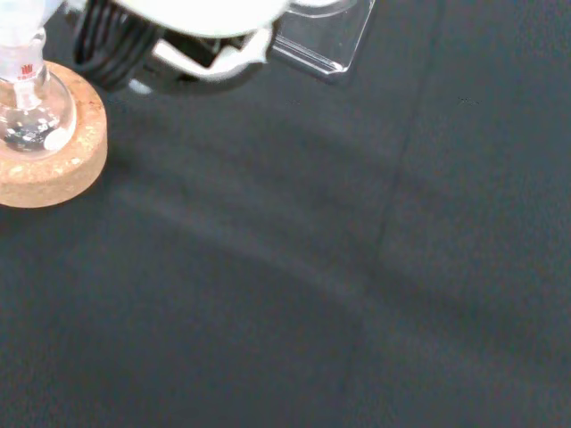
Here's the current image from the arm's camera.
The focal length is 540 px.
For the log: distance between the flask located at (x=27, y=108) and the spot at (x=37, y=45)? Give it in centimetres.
around 3.8 centimeters
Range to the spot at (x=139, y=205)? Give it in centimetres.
around 31.5 centimeters
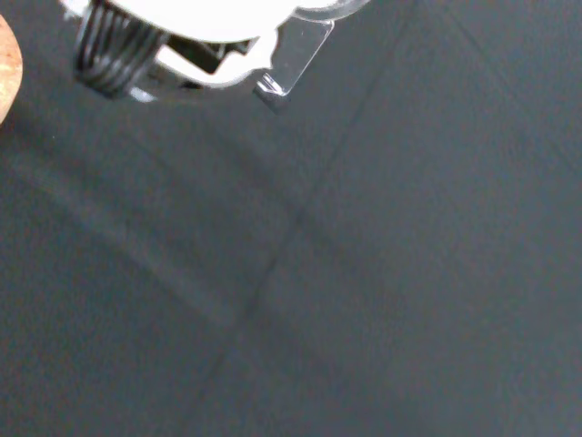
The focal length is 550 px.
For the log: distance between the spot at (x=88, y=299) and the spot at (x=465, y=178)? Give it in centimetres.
around 36.5 centimeters
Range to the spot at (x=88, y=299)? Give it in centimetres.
around 29.4 centimeters
